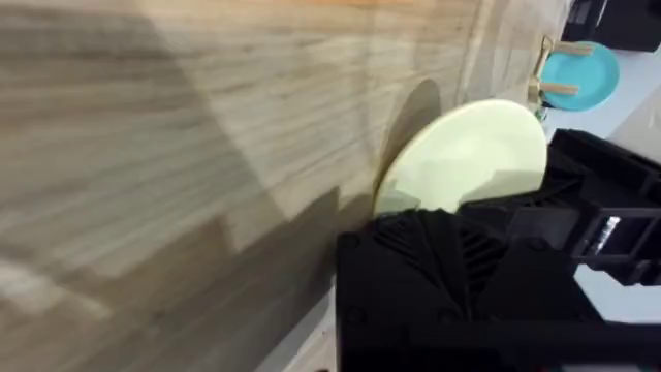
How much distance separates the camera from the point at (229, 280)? 4.4 in
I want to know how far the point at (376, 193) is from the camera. 7.0 in
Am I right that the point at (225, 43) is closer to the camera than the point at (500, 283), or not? yep
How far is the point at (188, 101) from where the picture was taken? 3.2 in
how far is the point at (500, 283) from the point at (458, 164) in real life 3.0 in
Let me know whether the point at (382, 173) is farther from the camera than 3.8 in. yep
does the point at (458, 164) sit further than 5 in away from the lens yep
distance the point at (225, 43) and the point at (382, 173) 4.2 in
